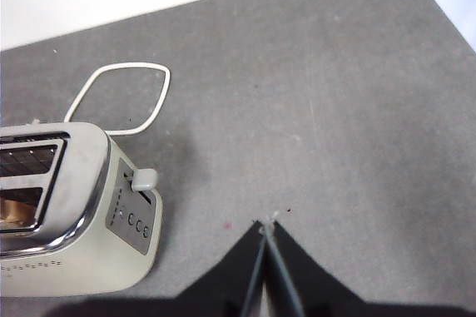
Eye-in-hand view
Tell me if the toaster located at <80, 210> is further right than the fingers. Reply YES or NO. NO.
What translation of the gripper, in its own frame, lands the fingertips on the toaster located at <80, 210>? Left by 179 millimetres, down by 102 millimetres, forward by 194 millimetres.
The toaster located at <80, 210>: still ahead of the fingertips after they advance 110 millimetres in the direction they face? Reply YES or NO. YES.
